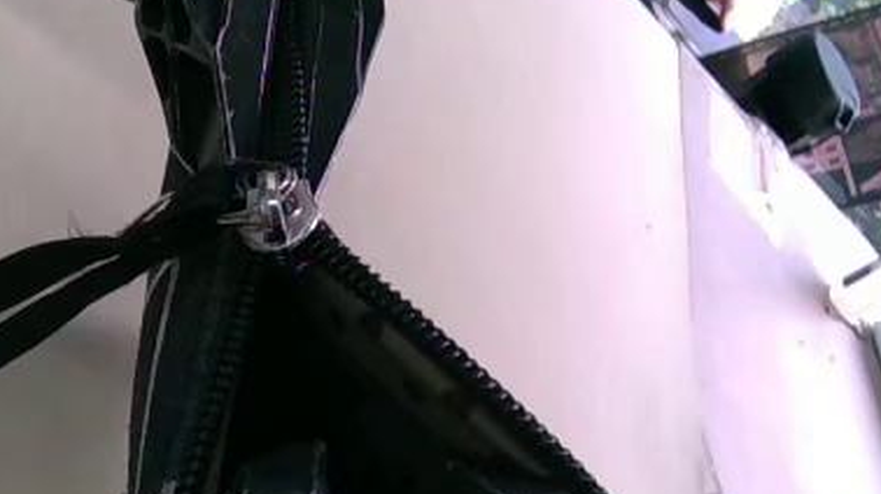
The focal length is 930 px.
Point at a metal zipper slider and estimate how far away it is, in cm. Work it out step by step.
Location: (278, 215)
Edges: (239, 181), (306, 237)
Size in pixels = √((306 - 239)² + (237 - 181)²) = 87 px
Physical size ≈ 1.0 cm
Distance = focal length × physical size / size in pixels = 930 × 1.0 / 87 = 10.7 cm
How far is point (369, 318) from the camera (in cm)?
9.7
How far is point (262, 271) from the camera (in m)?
0.11
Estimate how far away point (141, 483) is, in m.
0.10
